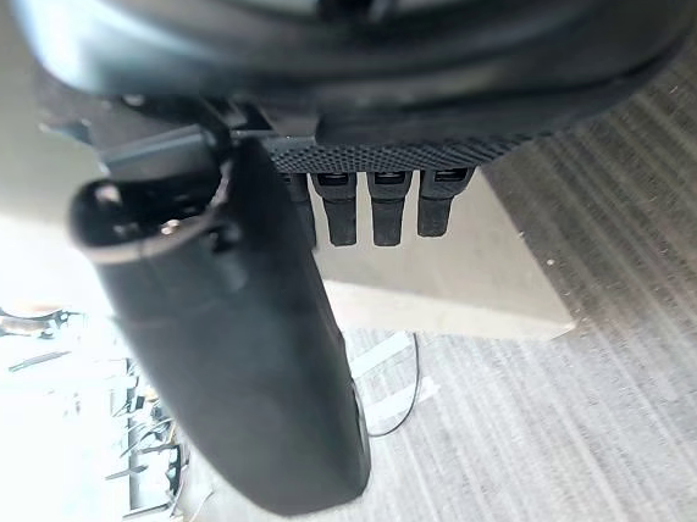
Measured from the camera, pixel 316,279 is 0.062 meters away.
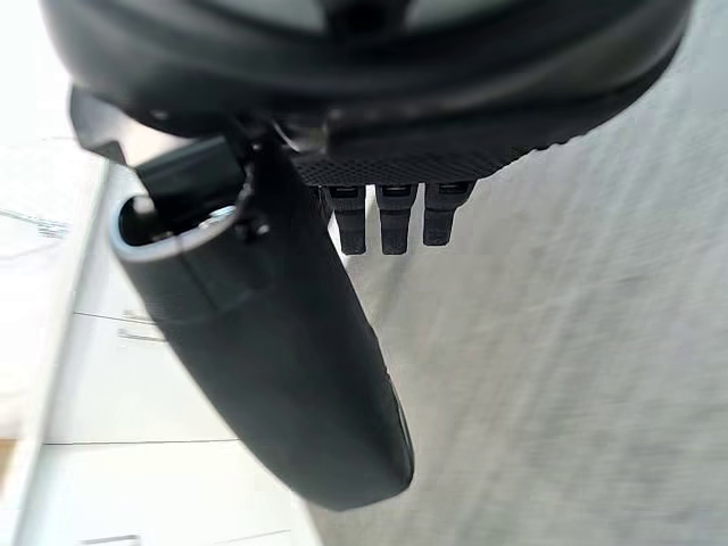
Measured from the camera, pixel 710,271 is 0.484 meters away.
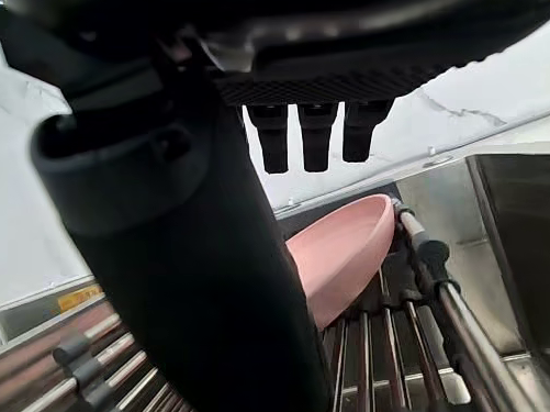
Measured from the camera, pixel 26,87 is 0.582 meters away.
